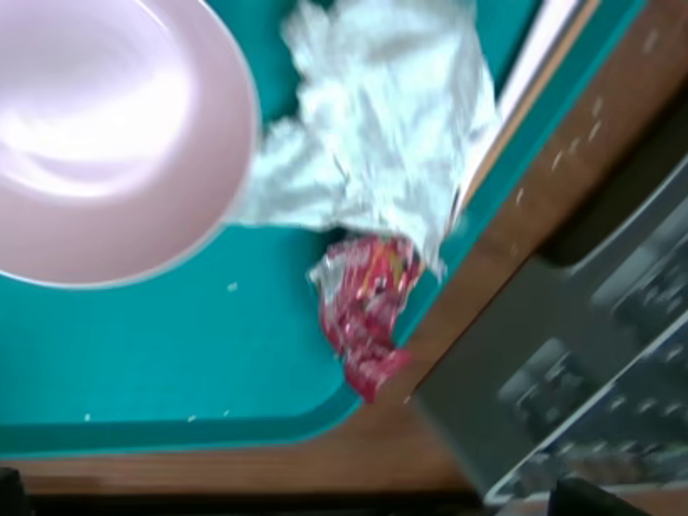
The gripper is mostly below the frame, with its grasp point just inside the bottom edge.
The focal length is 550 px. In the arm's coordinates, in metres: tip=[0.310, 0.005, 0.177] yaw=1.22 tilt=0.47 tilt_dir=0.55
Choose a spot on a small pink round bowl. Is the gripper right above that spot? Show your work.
Small pink round bowl: at (61, 110)
Going straight down, the gripper lands at: (124, 104)
Offset right in the image ≈ -0.023 m
Offset up in the image ≈ 0.000 m
Image right, in the arm's axes = (cos(yaw), sin(yaw)) = (cos(1.22), sin(1.22)) = (0.344, 0.939)
Image up, in the arm's axes = (-sin(yaw), cos(yaw)) = (-0.939, 0.344)
Move = offset right · image right + offset up · image up = -0.023 · (0.344, 0.939) + 0.000 · (-0.939, 0.344) = (-0.008, -0.022) m
Goal = tip + move = (0.310, 0.005) + (-0.008, -0.022) = (0.302, -0.017) m
Length of the move = √((-0.008)² + (-0.022)²) = 0.023 m
Lined up (within 0.02 m)? 0.023 ≥ 0.02, so no
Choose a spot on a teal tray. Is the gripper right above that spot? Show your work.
Teal tray: at (177, 362)
Going straight down, the gripper lands at: (124, 104)
Offset right in the image ≈ 0.002 m
Offset up in the image ≈ -0.163 m
Image right, in the arm's axes = (cos(yaw), sin(yaw)) = (cos(1.22), sin(1.22)) = (0.344, 0.939)
Image up, in the arm's axes = (-sin(yaw), cos(yaw)) = (-0.939, 0.344)
Move = offset right · image right + offset up · image up = 0.002 · (0.344, 0.939) + (-0.163) · (-0.939, 0.344) = (0.154, -0.054) m
Goal = tip + move = (0.310, 0.005) + (0.154, -0.054) = (0.464, -0.049) m
Length of the move = √(0.154² + (-0.054)²) = 0.163 m
Lined up (within 0.02 m)? 0.163 ≥ 0.02, so no
